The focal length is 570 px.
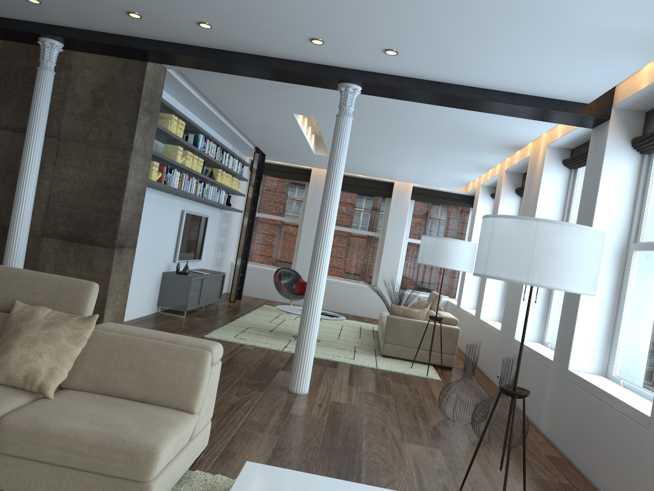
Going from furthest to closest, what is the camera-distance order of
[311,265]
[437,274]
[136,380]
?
[437,274] → [311,265] → [136,380]

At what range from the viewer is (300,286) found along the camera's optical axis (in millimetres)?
10990

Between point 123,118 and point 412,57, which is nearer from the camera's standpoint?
point 412,57

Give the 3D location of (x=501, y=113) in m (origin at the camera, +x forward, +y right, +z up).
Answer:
(5.34, 1.65, 1.24)

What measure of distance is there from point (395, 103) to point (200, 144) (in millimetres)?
3114

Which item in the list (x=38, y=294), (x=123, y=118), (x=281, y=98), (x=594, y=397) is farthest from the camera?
(x=281, y=98)

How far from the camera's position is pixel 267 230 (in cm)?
1277

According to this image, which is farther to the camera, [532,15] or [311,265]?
[311,265]

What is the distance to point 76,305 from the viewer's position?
3.27 meters

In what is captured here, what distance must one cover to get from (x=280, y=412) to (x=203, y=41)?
129 inches

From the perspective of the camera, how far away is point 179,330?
23.8 ft

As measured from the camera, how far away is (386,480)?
11.6 ft

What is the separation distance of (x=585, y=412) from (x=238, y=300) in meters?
8.06

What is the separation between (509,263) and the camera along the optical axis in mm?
3139

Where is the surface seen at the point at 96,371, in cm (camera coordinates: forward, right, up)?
(309, -126, -68)

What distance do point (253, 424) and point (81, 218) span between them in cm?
294

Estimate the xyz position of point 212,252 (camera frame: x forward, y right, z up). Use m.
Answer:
(10.84, -2.18, -0.14)

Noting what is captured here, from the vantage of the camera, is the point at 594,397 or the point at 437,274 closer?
the point at 594,397

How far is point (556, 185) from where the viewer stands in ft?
22.1

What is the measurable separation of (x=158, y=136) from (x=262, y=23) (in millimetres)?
3005

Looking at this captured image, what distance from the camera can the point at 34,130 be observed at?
17.9 ft

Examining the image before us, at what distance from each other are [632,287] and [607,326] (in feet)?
1.38

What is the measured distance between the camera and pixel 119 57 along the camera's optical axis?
5.65 meters
